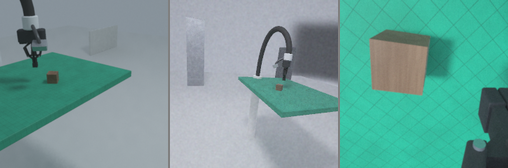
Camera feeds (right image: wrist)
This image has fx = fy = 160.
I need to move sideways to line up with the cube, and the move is 6.5 centimetres left.
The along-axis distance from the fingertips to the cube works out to 2.4 centimetres.
